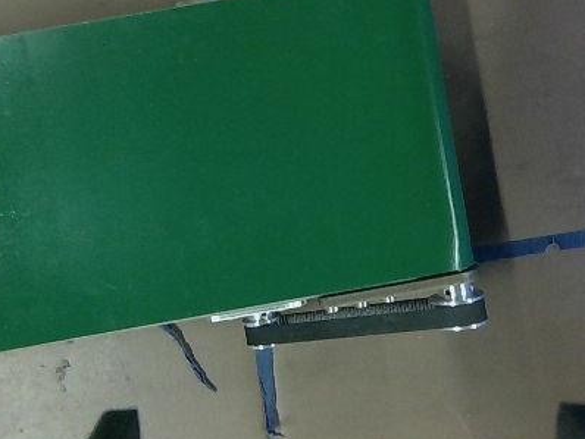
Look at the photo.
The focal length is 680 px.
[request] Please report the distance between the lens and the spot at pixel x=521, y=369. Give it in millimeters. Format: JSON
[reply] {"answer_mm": 415}
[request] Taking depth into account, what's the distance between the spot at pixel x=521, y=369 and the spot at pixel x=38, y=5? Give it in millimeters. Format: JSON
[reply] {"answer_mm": 357}
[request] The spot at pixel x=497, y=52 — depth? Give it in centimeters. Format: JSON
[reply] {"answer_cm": 39.9}
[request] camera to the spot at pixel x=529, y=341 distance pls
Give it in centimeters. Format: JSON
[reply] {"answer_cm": 41.4}
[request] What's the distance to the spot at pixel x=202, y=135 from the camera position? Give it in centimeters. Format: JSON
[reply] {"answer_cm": 33.0}
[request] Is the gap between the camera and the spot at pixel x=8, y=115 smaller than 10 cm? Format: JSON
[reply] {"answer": false}
